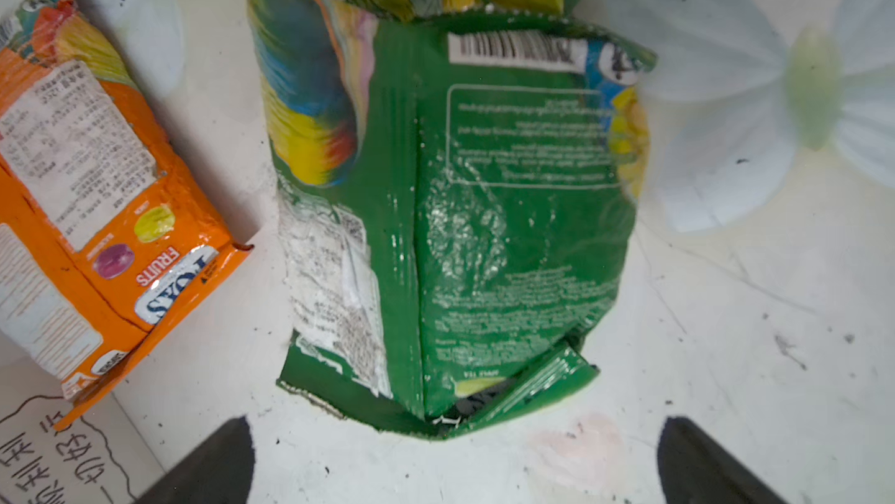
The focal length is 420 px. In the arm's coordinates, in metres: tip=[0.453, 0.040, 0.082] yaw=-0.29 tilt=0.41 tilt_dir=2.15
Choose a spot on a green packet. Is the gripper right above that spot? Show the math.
Green packet: pixel (457, 133)
Spot straight below the gripper: (483, 366)
Gap right in the picture ≈ -0.002 m
Gap up in the picture ≈ 0.063 m
Picture right, in the arm's axes = (cos(yaw), sin(yaw)) = (cos(-0.29), sin(-0.29)) = (0.958, -0.286)
Picture up, in the arm's axes = (-sin(yaw), cos(yaw)) = (0.286, 0.958)
Move = gap right × picture right + gap up × picture up = -0.002 × (0.958, -0.286) + 0.063 × (0.286, 0.958) = (0.016, 0.061) m
New position = tip + move = (0.453, 0.040) + (0.016, 0.061) = (0.469, 0.101) m
Length of the move = √(0.016² + 0.061²) = 0.063 m
Lined up (within 0.02 m)? 0.063 ≥ 0.02, so no
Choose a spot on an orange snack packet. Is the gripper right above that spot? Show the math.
Orange snack packet: pixel (89, 234)
Spot straight below the gripper: (483, 366)
Gap right in the picture ≈ -0.167 m
Gap up in the picture ≈ 0.022 m
Picture right, in the arm's axes = (cos(yaw), sin(yaw)) = (cos(-0.29), sin(-0.29)) = (0.958, -0.286)
Picture up, in the arm's axes = (-sin(yaw), cos(yaw)) = (0.286, 0.958)
Move = gap right × picture right + gap up × picture up = -0.167 × (0.958, -0.286) + 0.022 × (0.286, 0.958) = (-0.154, 0.069) m
New position = tip + move = (0.453, 0.040) + (-0.154, 0.069) = (0.299, 0.109) m
Length of the move = √((-0.154)² + 0.069²) = 0.169 m
Lined up (within 0.02 m)? 0.169 ≥ 0.02, so no
